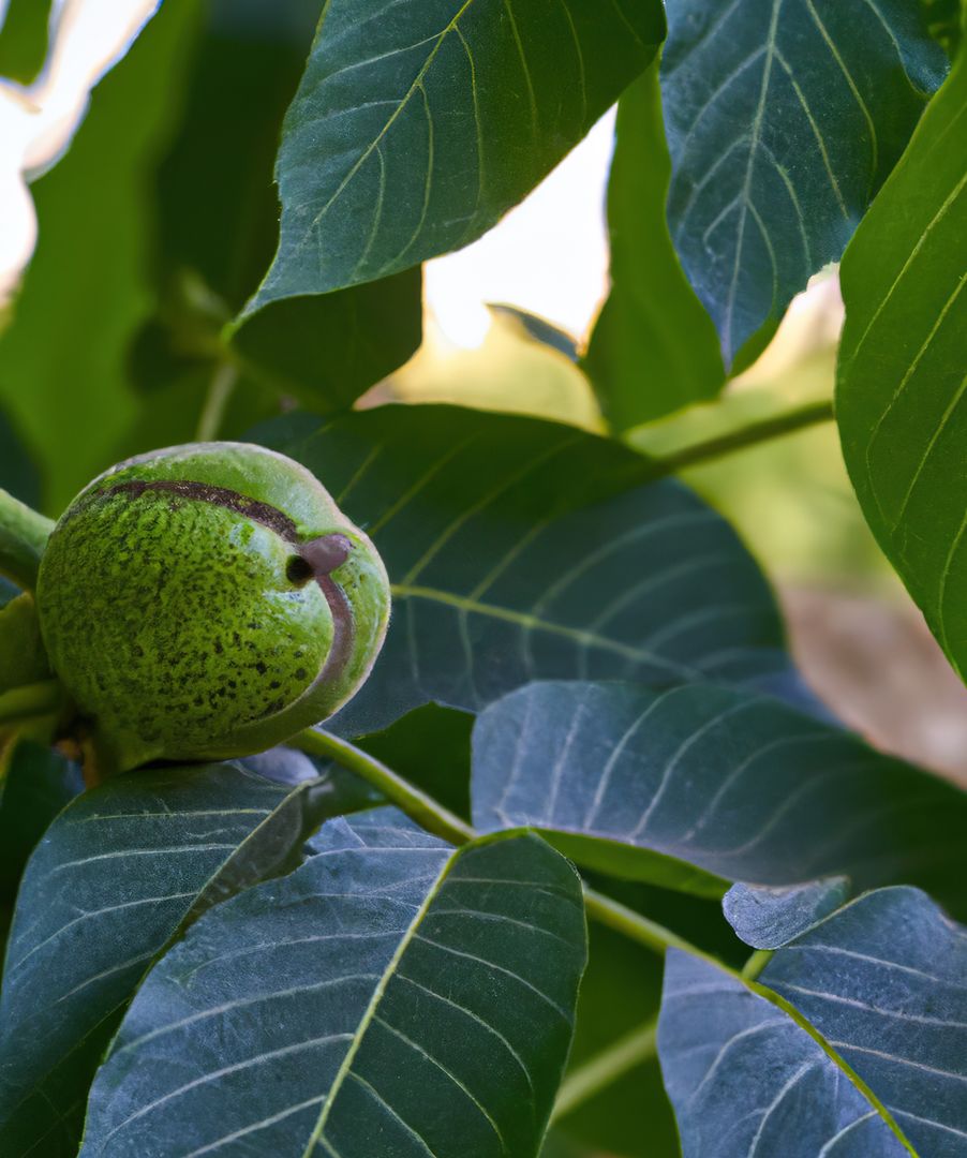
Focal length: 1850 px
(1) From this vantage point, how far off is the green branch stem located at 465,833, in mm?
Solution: From the look of it, the green branch stem located at 465,833 is 267 millimeters from the camera.
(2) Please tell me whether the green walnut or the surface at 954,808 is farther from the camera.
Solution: Of the green walnut and the surface at 954,808, the more remote from the camera is the surface at 954,808.
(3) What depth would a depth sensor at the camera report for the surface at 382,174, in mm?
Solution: The surface at 382,174 has a depth from the camera of 243 millimeters.
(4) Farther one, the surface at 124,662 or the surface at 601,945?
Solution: Comparing the surface at 124,662 with the surface at 601,945, the object at greater depth is the surface at 601,945.
